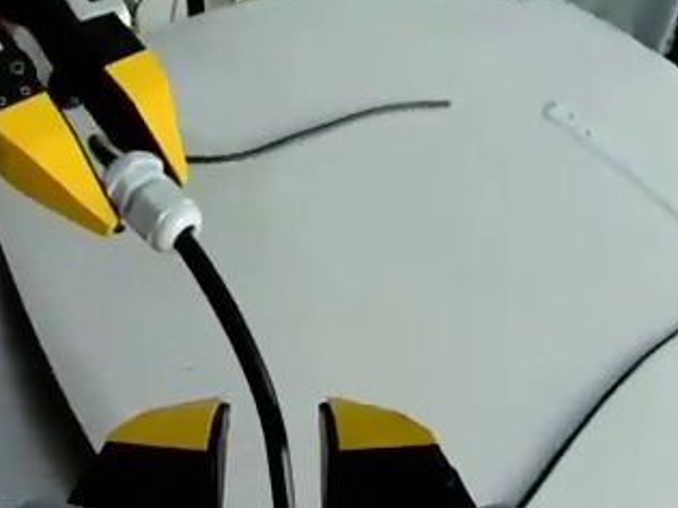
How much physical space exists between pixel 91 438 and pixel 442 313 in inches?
9.61

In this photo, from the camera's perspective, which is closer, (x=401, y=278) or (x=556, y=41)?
(x=401, y=278)

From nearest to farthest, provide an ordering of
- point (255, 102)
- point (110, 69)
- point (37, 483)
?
point (110, 69), point (37, 483), point (255, 102)

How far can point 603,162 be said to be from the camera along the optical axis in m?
0.474

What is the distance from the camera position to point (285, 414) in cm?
26.2

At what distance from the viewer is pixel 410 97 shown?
49.0 centimetres

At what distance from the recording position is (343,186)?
386mm

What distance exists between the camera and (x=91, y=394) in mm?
242

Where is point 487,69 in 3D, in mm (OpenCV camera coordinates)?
(212, -240, 567)

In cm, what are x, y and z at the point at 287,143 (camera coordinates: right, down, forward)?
(-4.7, -10.2, 41.1)

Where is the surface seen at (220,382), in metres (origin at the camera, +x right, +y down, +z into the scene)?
(-0.069, 0.080, 0.267)

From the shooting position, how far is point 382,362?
292mm

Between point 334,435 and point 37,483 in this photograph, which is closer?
point 334,435

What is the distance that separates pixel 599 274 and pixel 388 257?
7.89 inches

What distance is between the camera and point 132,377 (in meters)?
0.255

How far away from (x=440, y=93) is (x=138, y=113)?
1.455 ft

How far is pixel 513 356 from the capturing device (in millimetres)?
307

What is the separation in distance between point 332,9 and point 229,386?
578 millimetres

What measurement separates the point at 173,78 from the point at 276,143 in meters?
0.162

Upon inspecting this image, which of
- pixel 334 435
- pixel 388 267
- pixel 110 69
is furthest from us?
pixel 388 267

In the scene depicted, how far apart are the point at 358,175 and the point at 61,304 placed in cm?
26.3

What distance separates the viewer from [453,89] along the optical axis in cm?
51.7

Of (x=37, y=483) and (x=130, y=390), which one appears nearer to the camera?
(x=37, y=483)
